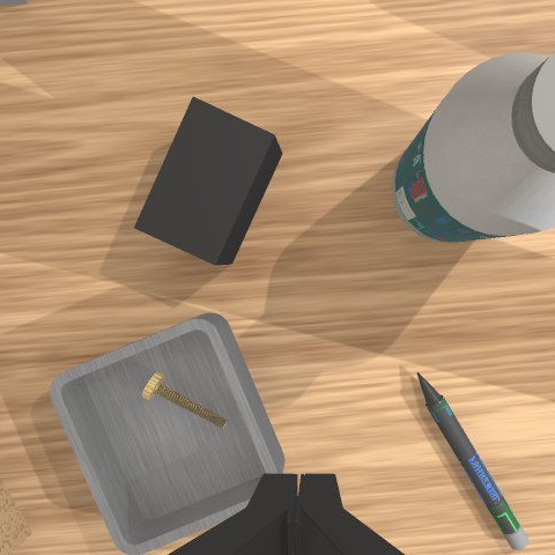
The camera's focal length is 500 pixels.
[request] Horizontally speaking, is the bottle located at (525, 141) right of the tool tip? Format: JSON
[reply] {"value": true}
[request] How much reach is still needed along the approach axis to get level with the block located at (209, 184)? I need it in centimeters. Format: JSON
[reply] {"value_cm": 7.4}
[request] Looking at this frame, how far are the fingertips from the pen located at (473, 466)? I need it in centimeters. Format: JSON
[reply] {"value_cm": 13.5}
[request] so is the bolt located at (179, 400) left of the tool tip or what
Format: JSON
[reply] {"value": true}
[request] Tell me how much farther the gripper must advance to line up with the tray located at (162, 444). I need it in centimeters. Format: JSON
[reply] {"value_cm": 10.6}
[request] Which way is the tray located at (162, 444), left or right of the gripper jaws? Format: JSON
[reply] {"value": "left"}
